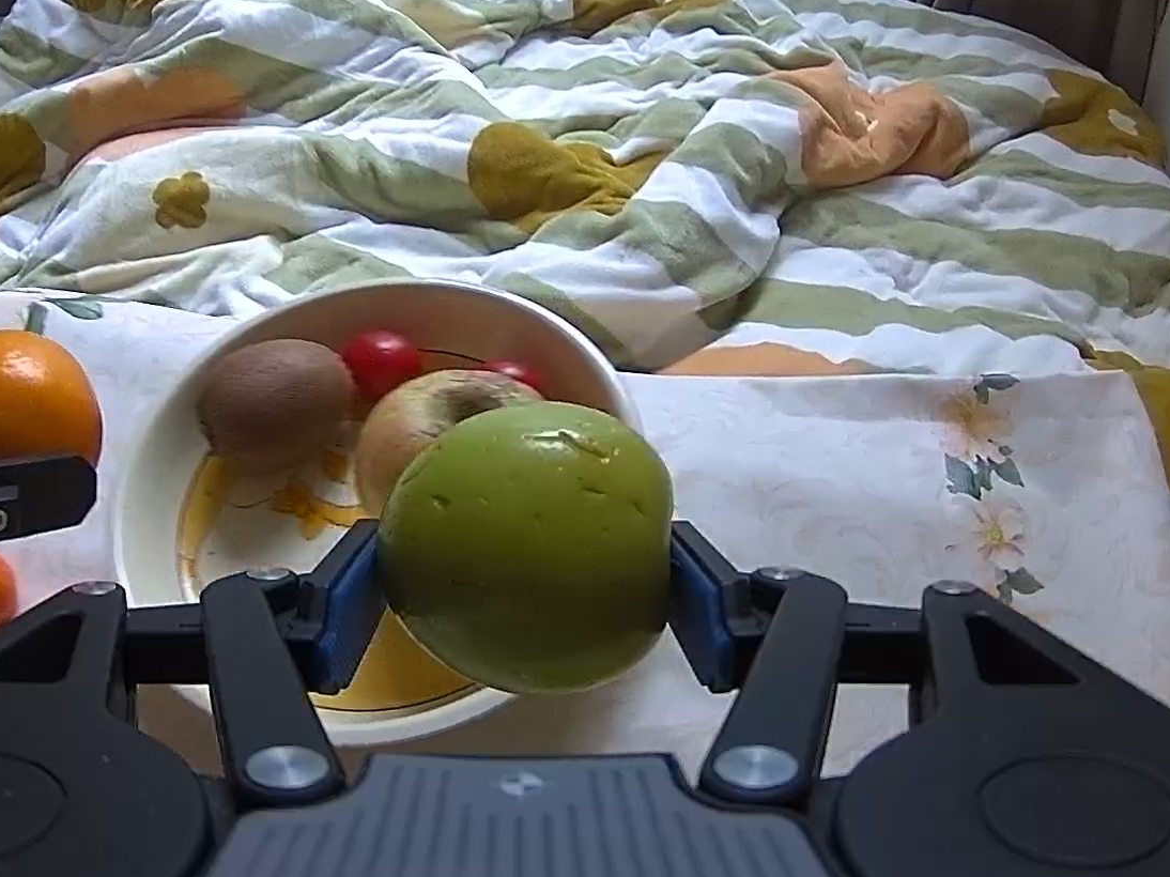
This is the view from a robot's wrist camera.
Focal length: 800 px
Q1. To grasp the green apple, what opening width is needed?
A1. roughly 1.7 inches

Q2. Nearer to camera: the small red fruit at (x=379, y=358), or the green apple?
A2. the green apple

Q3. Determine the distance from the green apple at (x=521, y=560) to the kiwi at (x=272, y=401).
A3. roughly 8.0 inches

